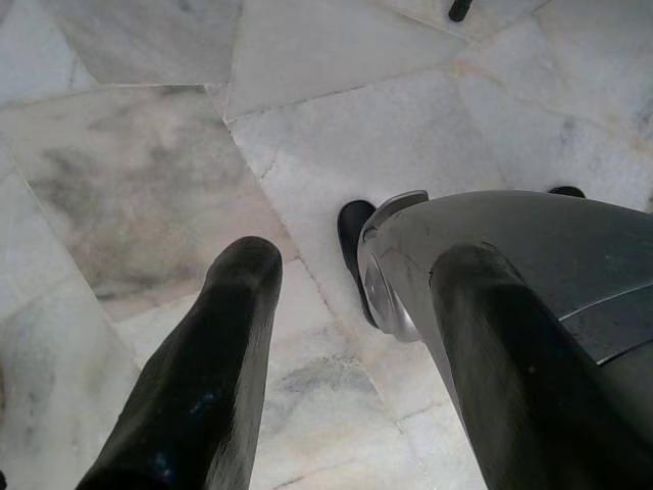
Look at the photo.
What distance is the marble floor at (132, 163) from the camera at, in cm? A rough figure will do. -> ~58 cm
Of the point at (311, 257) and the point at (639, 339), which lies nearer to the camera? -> the point at (639, 339)
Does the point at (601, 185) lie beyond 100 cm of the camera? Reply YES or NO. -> NO
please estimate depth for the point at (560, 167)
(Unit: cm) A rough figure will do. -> ~57 cm
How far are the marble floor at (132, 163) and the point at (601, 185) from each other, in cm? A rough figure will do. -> ~67 cm
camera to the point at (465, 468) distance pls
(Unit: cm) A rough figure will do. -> ~63 cm
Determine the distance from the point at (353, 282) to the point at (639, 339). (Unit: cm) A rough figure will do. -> ~51 cm
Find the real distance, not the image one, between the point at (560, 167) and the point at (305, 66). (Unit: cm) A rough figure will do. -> ~39 cm
